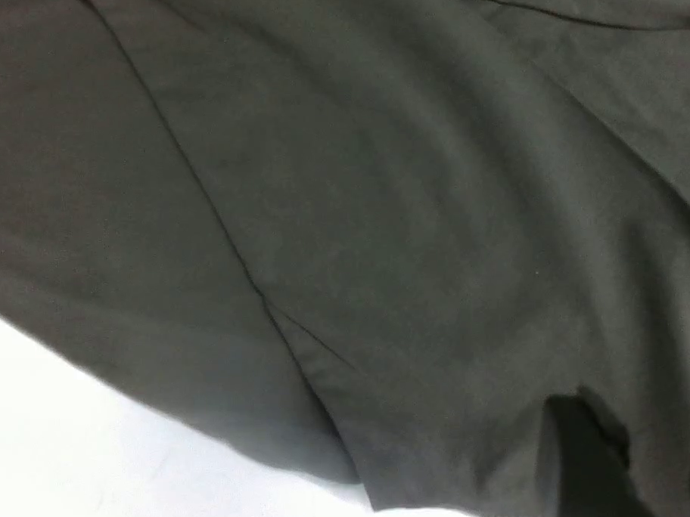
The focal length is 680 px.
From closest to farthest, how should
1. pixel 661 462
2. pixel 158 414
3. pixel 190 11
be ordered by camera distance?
pixel 661 462
pixel 158 414
pixel 190 11

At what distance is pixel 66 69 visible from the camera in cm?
35.0

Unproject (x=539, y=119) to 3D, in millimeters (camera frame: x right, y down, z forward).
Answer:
(93, -66, 323)

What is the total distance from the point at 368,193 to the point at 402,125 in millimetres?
37

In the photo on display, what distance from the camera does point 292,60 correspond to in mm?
339

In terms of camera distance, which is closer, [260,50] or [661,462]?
[661,462]

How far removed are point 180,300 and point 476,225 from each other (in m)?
0.142

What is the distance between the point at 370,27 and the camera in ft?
1.111

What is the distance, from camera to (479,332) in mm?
307

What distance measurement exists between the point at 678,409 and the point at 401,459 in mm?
124

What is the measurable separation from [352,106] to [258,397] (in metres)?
0.144

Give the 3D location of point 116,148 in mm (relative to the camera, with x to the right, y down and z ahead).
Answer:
(-110, -53, 341)

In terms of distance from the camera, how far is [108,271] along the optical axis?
12.99 inches

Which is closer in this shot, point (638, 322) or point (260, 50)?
point (638, 322)

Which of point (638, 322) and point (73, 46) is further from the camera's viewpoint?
point (73, 46)

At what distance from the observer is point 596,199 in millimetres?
314

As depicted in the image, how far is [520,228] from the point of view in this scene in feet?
1.031

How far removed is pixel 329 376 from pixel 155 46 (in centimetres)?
18.3

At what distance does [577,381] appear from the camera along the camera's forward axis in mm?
300

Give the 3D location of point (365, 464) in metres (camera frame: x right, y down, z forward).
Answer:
(0.009, 0.087, 0.288)

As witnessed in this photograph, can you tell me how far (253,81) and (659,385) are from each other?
0.774ft

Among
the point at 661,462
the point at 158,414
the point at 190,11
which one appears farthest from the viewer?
the point at 190,11

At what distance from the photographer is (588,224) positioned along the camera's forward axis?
312 millimetres
